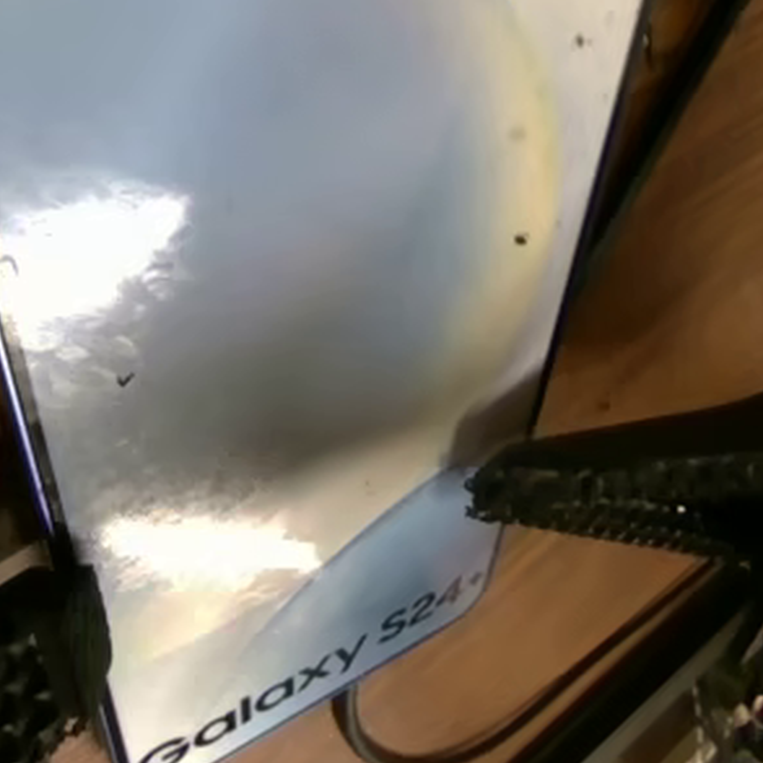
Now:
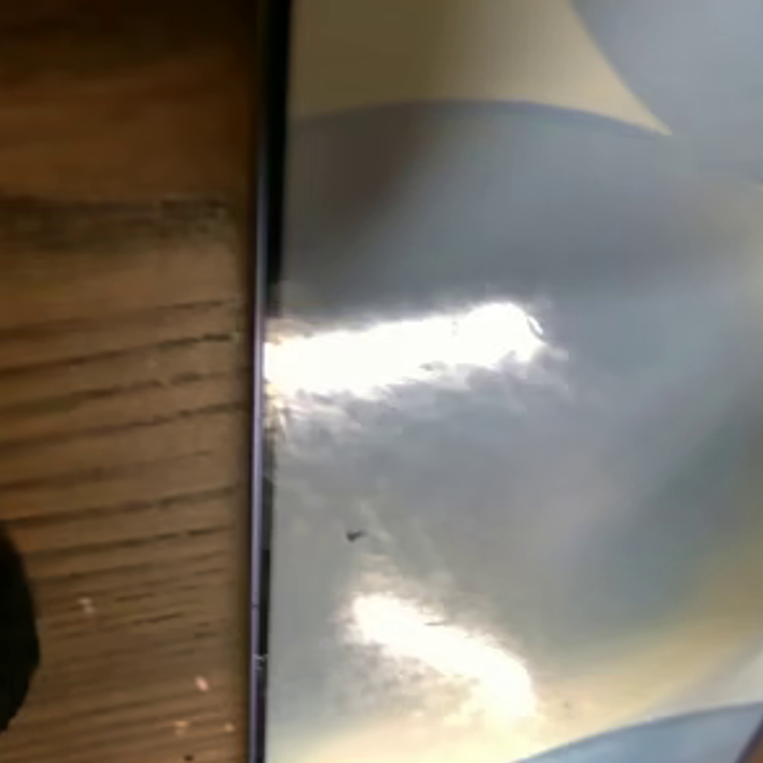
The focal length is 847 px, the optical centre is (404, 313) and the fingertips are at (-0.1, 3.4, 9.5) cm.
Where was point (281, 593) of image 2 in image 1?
[64, 465]
